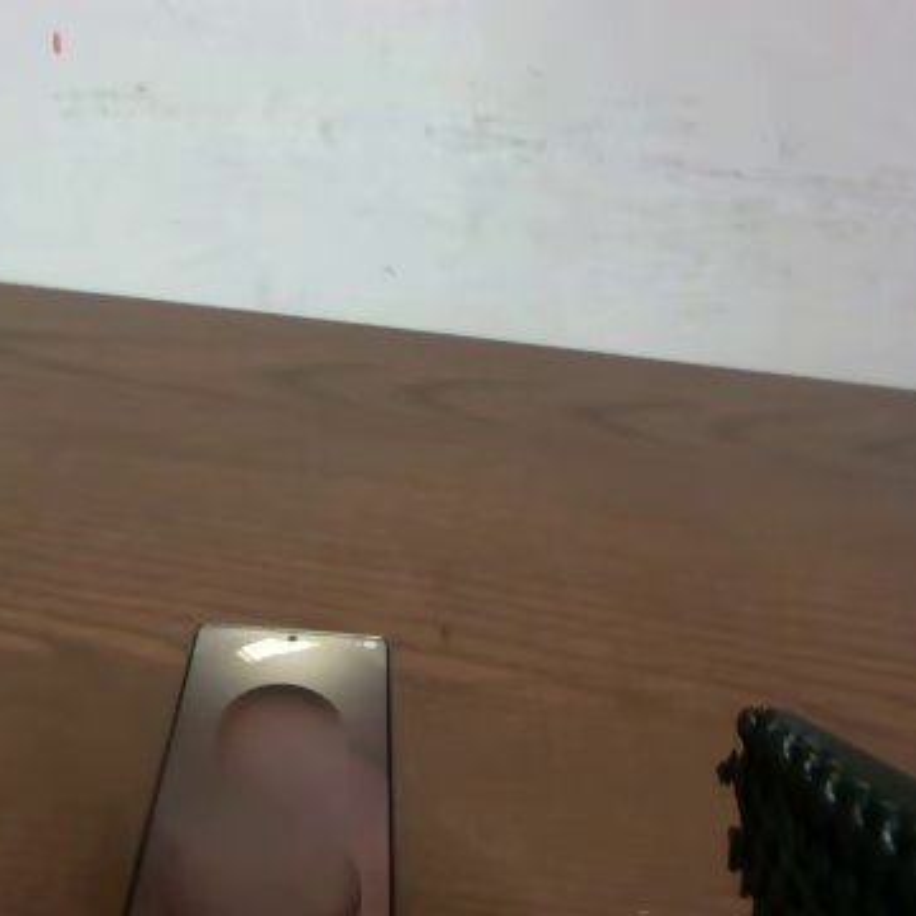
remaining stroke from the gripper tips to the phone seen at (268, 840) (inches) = 4.3
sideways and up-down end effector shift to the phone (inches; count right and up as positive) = [-1.0, -5.9]
